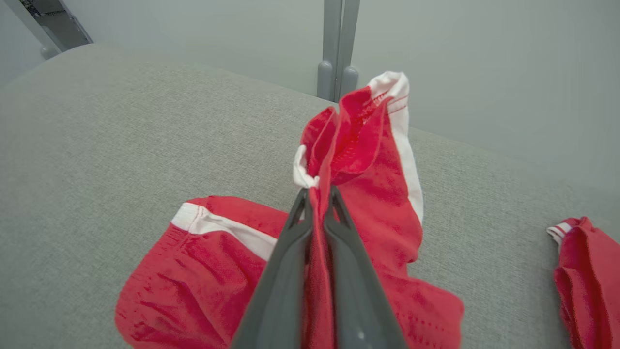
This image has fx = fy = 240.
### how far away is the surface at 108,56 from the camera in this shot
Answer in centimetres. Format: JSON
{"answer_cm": 40.4}

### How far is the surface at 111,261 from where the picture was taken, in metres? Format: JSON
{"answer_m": 0.208}

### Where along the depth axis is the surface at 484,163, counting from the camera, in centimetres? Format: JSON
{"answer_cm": 28.8}

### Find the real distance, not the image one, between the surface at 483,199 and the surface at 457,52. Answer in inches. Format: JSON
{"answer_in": 14.4}

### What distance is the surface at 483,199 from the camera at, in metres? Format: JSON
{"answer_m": 0.253}

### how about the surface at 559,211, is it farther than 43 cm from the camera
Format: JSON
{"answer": false}

